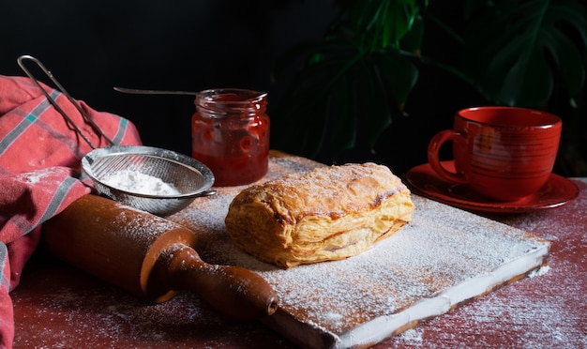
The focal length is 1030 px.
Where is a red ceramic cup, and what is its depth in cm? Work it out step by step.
Position in the image: (500, 150)
Edge pixels: (428, 155), (558, 146)
Apparent size = sqrt((558 - 428)^2 + (155 - 146)^2) = 130 px
True size ≈ 11.8 cm
Depth = focal length * true size / apparent size = 1030 * 11.8 / 130 = 93.5 cm
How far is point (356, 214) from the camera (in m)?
0.81
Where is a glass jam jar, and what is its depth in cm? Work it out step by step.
Position in the image: (232, 134)
Edge pixels: (223, 89), (240, 184)
Apparent size = sqrt((240 - 223)^2 + (184 - 89)^2) = 97 px
True size ≈ 8.9 cm
Depth = focal length * true size / apparent size = 1030 * 8.9 / 97 = 94.5 cm
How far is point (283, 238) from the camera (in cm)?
77.3
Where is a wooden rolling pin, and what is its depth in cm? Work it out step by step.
Position in the image: (151, 257)
Edge pixels: (50, 220), (275, 306)
Apparent size = sqrt((275 - 50)^2 + (306 - 220)^2) = 241 px
True size ≈ 17.7 cm
Depth = focal length * true size / apparent size = 1030 * 17.7 / 241 = 75.6 cm
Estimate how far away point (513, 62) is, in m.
1.25
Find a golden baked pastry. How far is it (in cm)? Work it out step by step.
Position in the image: (319, 213)
Edge pixels: (227, 230), (409, 198)
Apparent size = sqrt((409 - 227)^2 + (230 - 198)^2) = 185 px
True size ≈ 14.4 cm
Depth = focal length * true size / apparent size = 1030 * 14.4 / 185 = 80.2 cm
